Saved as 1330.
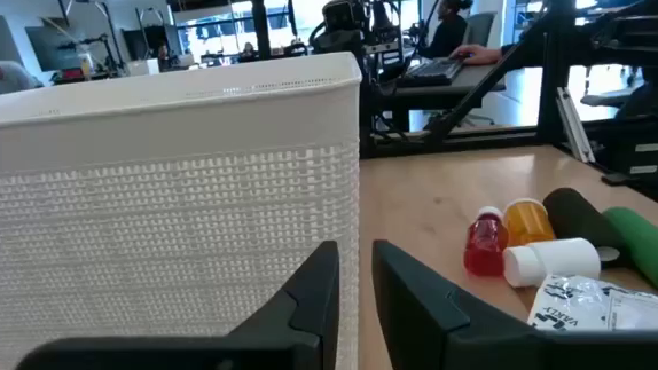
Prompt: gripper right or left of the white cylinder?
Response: left

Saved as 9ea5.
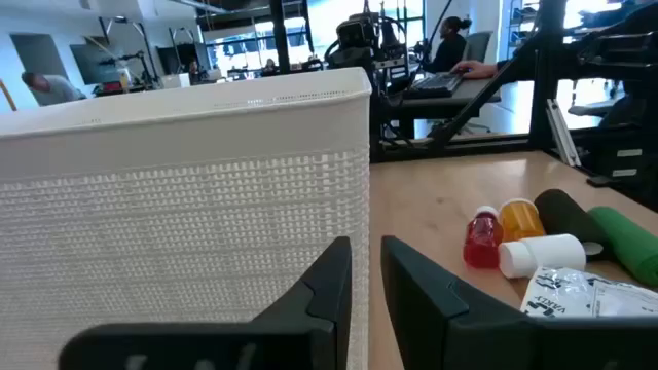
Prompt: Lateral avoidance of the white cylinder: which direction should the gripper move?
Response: left

